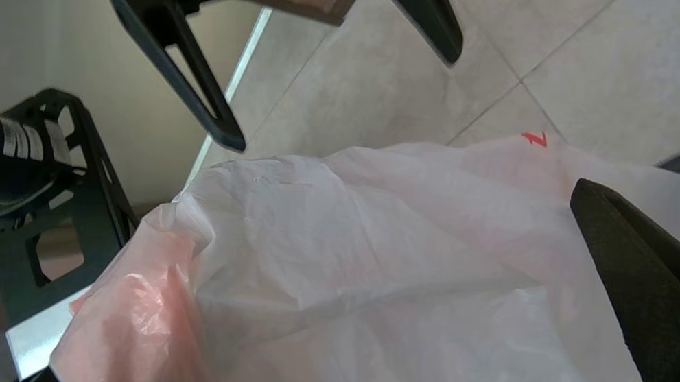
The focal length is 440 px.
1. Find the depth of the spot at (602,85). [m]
The depth is 0.50 meters.
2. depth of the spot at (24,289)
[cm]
Maybe 46 centimeters.
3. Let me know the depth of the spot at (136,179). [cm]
I'd say 108 centimeters.
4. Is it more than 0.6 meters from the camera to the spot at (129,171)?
yes
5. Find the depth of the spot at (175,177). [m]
Roughly 1.14 meters from the viewpoint.
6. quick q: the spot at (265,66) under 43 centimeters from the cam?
no
